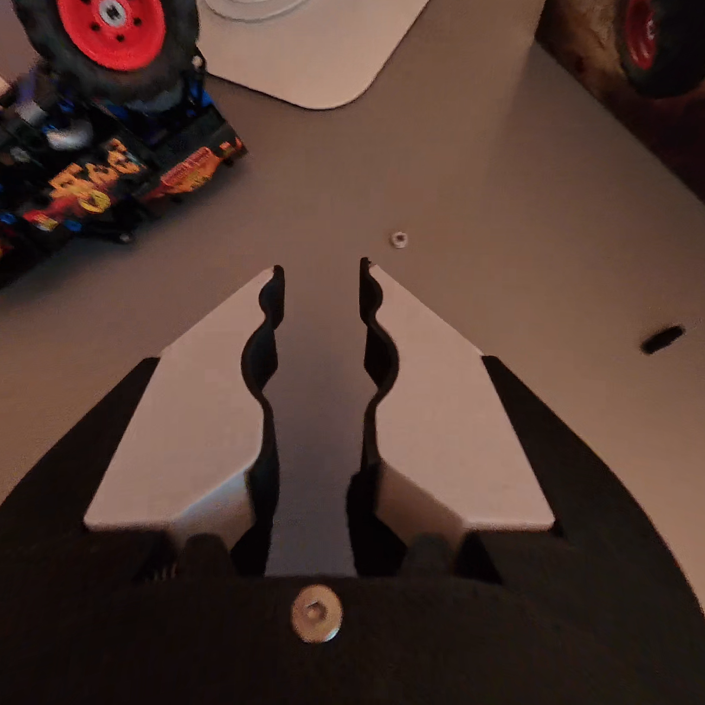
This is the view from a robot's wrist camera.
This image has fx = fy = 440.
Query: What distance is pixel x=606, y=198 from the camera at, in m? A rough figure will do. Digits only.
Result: 0.21
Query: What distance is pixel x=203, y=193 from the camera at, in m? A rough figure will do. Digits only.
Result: 0.23
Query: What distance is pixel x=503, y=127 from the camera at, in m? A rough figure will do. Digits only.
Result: 0.23
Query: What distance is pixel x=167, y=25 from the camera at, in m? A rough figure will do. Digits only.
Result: 0.14
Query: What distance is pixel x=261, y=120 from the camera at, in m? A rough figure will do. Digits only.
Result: 0.24
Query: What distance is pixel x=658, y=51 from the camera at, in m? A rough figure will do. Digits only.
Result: 0.19
